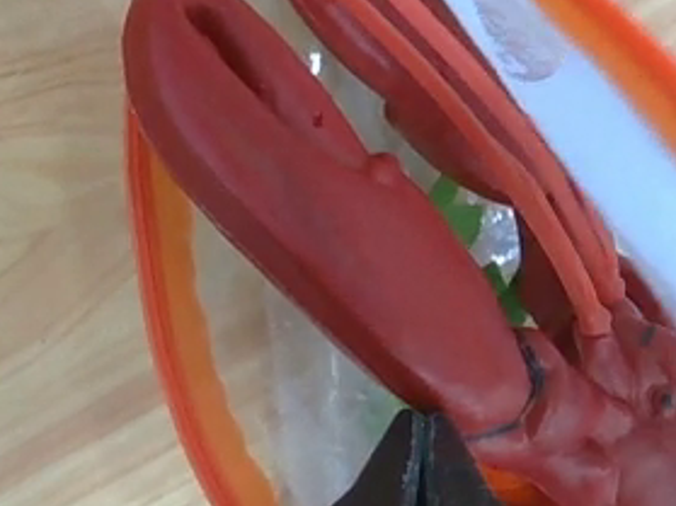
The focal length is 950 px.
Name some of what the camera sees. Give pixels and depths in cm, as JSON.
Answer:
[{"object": "lobster", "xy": [434, 308], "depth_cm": 13.4}]

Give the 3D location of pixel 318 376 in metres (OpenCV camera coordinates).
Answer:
(-0.004, 0.026, 0.201)

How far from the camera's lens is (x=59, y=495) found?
18.8cm

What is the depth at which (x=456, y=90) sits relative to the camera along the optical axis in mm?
144

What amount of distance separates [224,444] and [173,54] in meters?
0.082

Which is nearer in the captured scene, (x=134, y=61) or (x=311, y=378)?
(x=134, y=61)

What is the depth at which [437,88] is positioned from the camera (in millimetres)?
144

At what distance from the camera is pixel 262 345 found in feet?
0.689

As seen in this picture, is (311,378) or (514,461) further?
(311,378)

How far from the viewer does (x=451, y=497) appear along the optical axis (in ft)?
0.341

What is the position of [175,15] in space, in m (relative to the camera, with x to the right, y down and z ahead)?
(-0.022, -0.033, 0.136)

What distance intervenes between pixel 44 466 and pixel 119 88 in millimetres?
73

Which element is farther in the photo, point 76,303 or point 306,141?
point 76,303

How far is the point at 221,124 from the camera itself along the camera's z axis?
13.2 centimetres

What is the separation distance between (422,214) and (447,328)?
1.7 centimetres

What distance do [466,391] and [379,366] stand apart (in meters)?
0.013

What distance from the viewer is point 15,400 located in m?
0.178

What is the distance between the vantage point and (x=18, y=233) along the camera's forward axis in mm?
171
